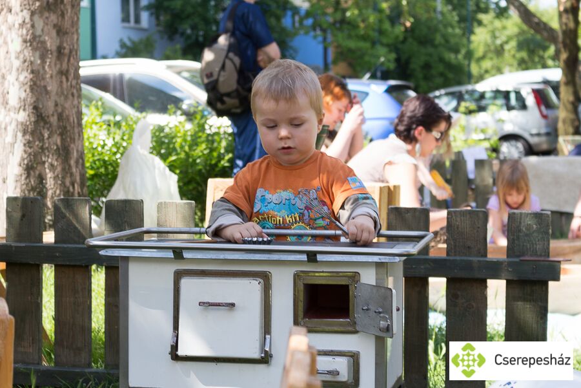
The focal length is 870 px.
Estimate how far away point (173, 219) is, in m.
3.693
